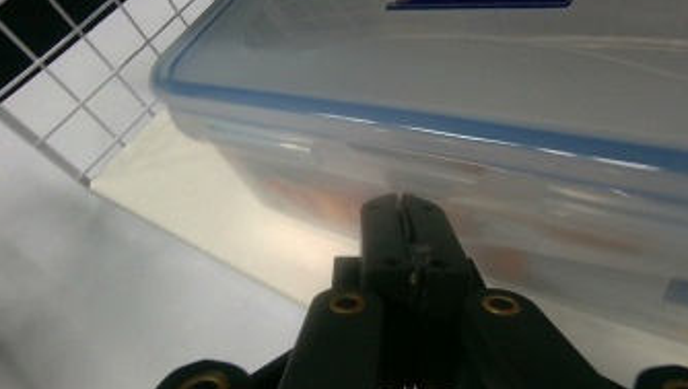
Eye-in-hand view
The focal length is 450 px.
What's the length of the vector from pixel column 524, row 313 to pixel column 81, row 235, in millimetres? 236 millimetres
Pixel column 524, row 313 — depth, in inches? 2.7 inches
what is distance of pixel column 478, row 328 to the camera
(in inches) 2.6 inches
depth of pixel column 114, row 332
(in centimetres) 18.8 centimetres
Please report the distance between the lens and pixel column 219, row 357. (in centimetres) 16.4 centimetres
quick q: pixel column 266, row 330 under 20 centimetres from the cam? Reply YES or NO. YES
